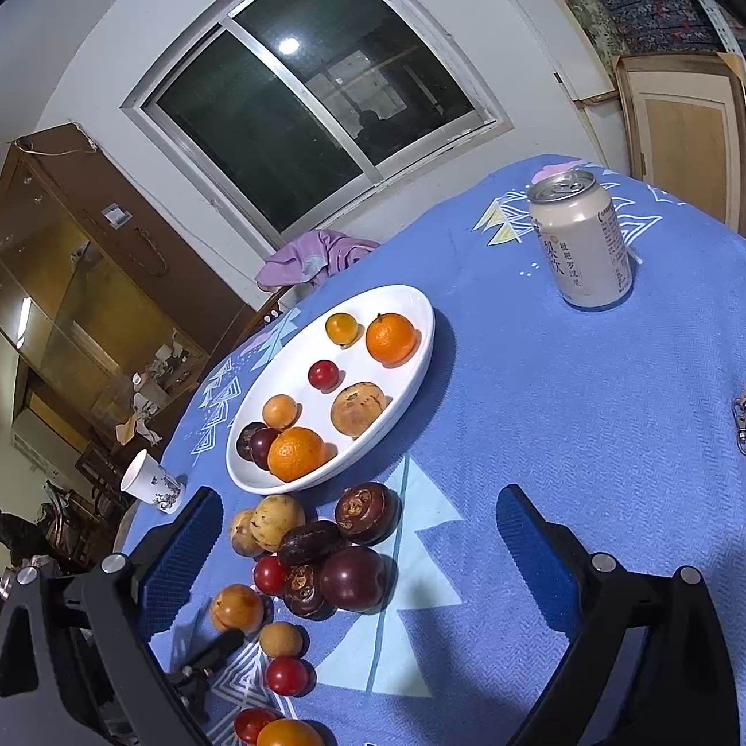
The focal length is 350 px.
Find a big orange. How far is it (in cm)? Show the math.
Location: (296, 451)
Endpoints: (268, 466), (321, 439)
Size in pixels = sqrt((321 - 268)^2 + (466 - 439)^2) = 59 px
Physical size ≈ 4.8 cm
Distance = focal length * physical size / size in pixels = 350 * 4.8 / 59 = 28.5 cm
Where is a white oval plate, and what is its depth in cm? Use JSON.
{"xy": [287, 371], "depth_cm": 44.3}
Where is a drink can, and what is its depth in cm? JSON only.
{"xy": [574, 216], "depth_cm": 17.2}
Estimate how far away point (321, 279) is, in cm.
115.1
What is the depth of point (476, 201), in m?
0.47
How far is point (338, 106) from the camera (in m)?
1.07
